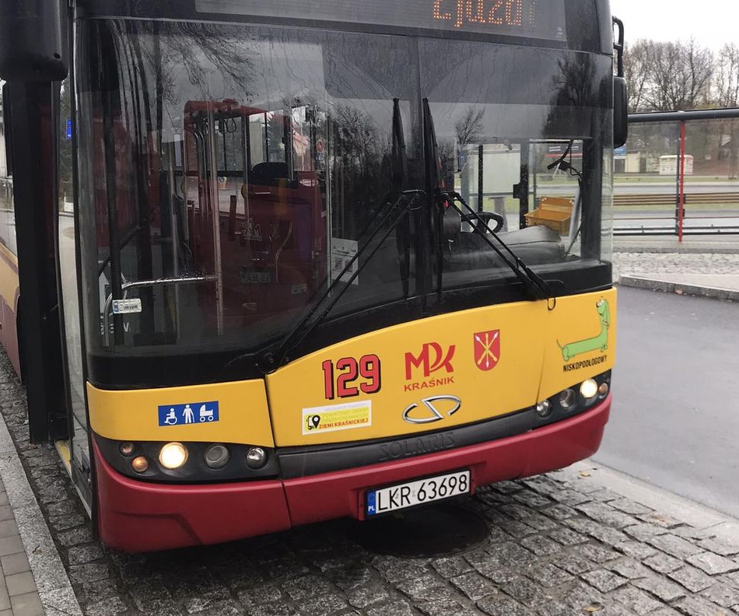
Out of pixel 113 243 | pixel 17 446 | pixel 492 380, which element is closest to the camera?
pixel 113 243

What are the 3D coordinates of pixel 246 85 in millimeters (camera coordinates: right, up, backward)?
(-513, 930, -3596)

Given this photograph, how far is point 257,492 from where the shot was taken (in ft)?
12.2

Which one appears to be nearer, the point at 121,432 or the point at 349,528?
the point at 121,432

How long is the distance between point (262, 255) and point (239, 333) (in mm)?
349

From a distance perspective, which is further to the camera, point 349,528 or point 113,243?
point 349,528

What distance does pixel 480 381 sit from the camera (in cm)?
411

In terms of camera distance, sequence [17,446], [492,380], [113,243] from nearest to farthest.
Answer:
[113,243] → [492,380] → [17,446]

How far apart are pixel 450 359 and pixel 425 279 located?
1.30 feet

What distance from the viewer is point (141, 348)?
140 inches

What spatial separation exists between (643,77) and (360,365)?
50.5m

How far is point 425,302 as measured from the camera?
3.93 m

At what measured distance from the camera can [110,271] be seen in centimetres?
354

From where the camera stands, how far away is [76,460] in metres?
4.70

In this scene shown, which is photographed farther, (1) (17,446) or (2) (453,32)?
(1) (17,446)

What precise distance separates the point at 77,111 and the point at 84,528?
250 cm

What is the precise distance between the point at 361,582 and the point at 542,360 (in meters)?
1.41

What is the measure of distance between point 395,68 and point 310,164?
58 cm

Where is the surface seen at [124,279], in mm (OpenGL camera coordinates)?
(-1009, 117, -3544)

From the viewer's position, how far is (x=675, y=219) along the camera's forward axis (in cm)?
1900

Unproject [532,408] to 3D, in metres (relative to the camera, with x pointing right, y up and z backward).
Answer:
(0.82, -0.51, -4.33)

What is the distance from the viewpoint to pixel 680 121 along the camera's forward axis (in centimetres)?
1798

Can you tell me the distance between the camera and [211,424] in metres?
3.64
